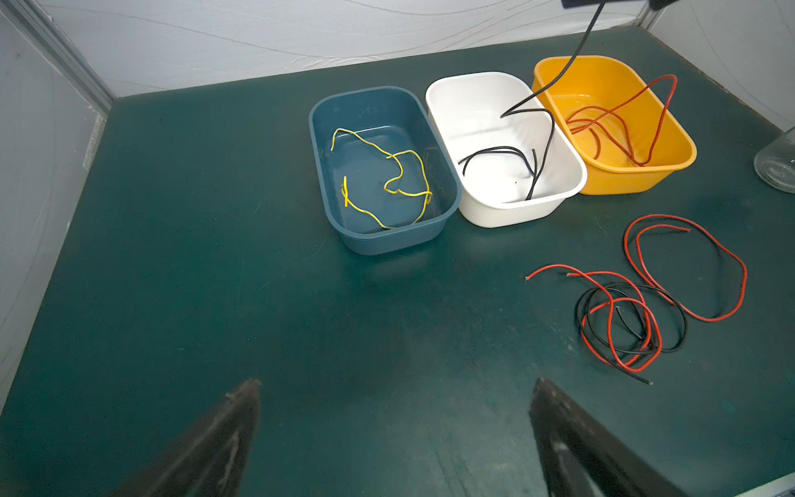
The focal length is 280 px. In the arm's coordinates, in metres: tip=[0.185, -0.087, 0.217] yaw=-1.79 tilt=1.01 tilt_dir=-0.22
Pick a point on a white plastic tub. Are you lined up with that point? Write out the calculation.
White plastic tub: at (508, 212)
Going straight down, the gripper lands at: (390, 414)
Offset right in the picture ≈ 0.144 m
Offset up in the picture ≈ 0.195 m
Picture right, in the arm's axes = (cos(yaw), sin(yaw)) = (cos(-1.79), sin(-1.79)) = (-0.217, -0.976)
Picture up, in the arm's axes = (-sin(yaw), cos(yaw)) = (0.976, -0.217)
Move = offset right × picture right + offset up × picture up = 0.144 × (-0.217, -0.976) + 0.195 × (0.976, -0.217) = (0.159, -0.183) m
Target = tip + move = (0.185, -0.087) + (0.159, -0.183) = (0.344, -0.270) m
Length of the move = √(0.159² + (-0.183)²) = 0.242 m
Lined up (within 0.02 m)? 0.242 ≥ 0.02, so no
